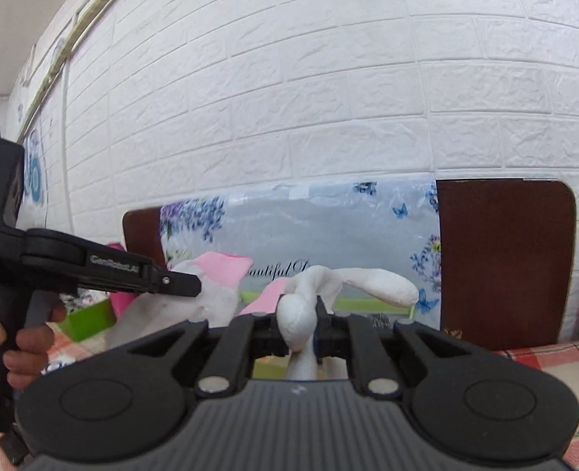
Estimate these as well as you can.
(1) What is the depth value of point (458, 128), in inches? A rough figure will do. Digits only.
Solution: 12
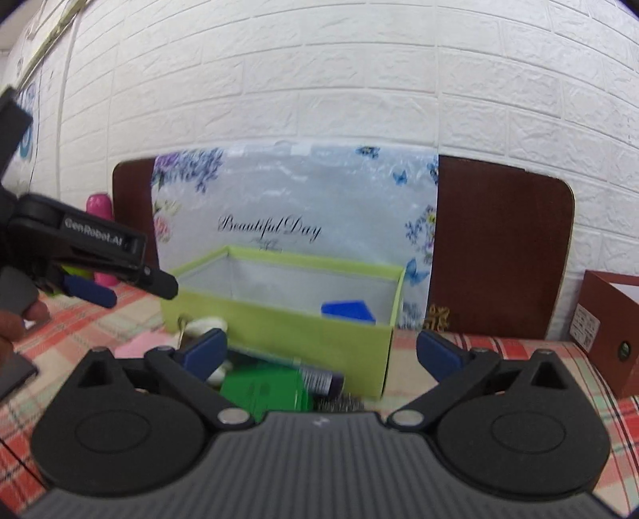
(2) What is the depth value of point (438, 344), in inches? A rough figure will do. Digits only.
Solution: 4
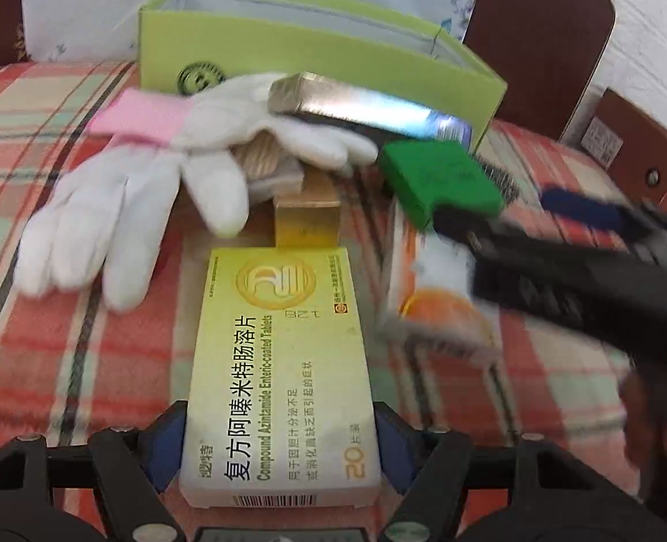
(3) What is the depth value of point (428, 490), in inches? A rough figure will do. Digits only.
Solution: 3
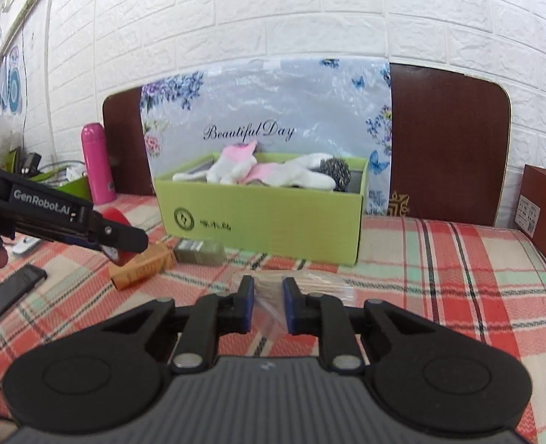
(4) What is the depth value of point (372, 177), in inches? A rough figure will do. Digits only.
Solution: 16
